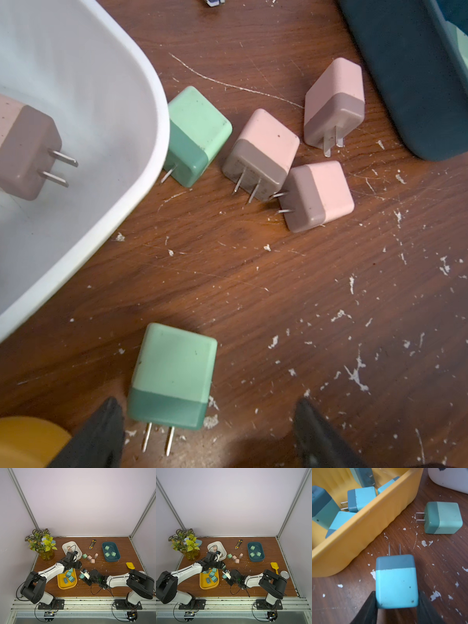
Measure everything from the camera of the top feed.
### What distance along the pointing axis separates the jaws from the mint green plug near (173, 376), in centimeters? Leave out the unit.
3.3

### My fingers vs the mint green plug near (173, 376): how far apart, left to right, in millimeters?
left 16

